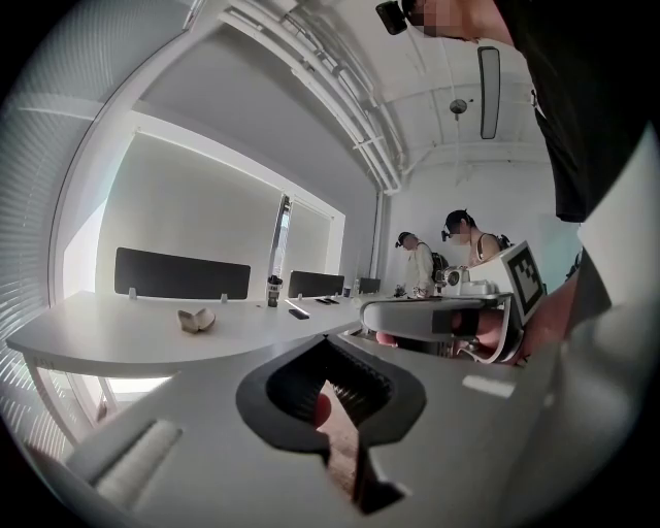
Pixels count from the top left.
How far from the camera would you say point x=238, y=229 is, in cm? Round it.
112
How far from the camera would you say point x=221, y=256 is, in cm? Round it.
102
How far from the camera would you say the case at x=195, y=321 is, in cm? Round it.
50
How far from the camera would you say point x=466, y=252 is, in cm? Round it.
243
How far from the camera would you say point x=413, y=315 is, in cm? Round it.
11
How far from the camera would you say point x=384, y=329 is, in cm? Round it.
13
